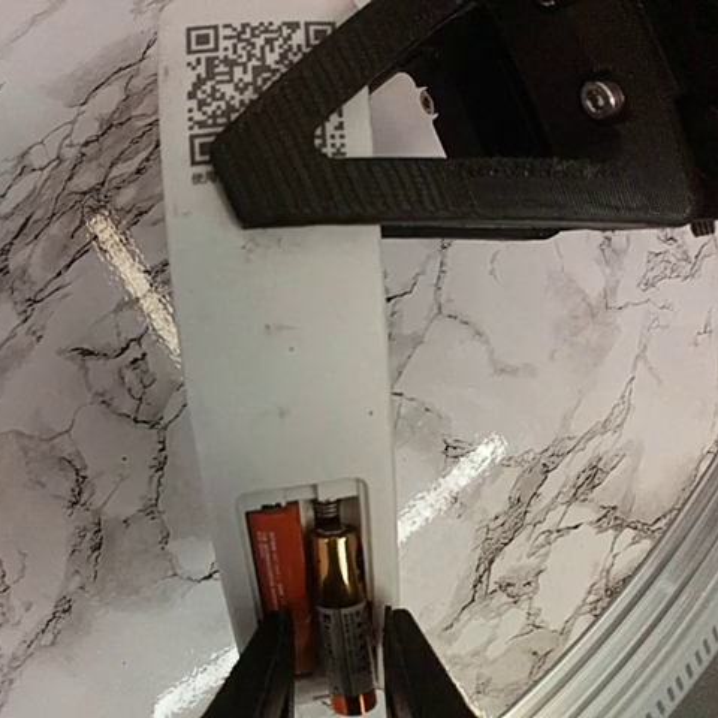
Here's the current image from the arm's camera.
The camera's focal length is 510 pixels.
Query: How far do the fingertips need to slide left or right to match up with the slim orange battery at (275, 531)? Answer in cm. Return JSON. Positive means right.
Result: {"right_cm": -1.2}
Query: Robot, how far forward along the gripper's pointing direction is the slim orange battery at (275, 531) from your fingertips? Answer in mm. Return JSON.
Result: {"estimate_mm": 5}
